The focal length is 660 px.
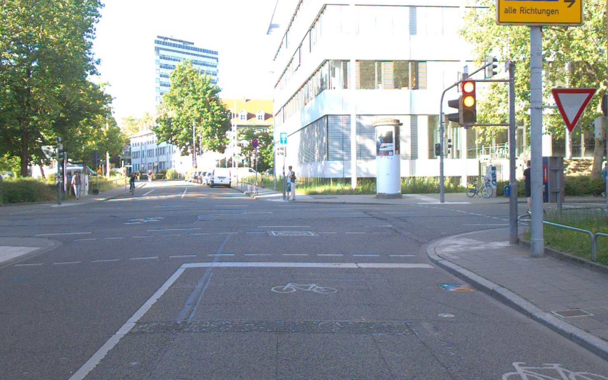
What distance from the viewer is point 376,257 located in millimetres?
12285

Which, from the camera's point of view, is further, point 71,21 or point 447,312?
point 71,21

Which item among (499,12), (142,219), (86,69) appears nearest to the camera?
(499,12)

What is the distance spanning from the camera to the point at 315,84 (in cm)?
5283

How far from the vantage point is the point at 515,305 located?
8.22 meters

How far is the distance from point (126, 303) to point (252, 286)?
5.77ft

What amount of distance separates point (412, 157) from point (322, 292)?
131ft

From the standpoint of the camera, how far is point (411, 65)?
4772 centimetres

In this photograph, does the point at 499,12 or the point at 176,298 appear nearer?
the point at 176,298

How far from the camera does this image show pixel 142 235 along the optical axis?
1669 centimetres

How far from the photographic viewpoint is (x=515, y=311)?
308 inches

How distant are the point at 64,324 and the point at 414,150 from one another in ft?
138

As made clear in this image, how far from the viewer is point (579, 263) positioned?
10.2 m

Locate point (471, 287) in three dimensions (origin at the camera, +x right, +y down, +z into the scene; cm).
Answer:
(237, 132, 939)

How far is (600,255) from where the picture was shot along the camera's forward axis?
10.0 m

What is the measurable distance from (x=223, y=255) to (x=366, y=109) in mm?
35902

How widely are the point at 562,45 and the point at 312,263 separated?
30846mm

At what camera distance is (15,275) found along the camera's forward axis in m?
11.1

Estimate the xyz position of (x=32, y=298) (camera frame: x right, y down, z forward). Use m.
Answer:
(-3.60, 1.37, 8.84)

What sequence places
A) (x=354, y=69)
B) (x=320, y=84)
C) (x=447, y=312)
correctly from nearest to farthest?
(x=447, y=312)
(x=354, y=69)
(x=320, y=84)

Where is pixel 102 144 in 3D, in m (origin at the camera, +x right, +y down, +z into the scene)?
(-17.02, -3.67, 55.90)

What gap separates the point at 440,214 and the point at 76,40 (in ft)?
67.0
